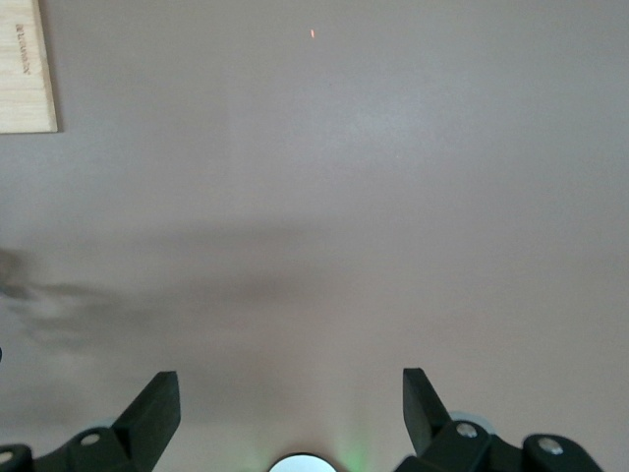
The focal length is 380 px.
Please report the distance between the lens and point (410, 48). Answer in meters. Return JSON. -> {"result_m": 0.584}
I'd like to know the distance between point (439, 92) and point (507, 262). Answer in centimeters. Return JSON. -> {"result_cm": 30.4}
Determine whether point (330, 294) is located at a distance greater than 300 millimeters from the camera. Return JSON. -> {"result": true}
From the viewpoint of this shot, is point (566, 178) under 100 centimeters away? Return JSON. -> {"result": true}
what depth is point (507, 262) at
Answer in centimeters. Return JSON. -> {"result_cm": 64.4}
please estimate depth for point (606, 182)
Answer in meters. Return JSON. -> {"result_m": 0.618}
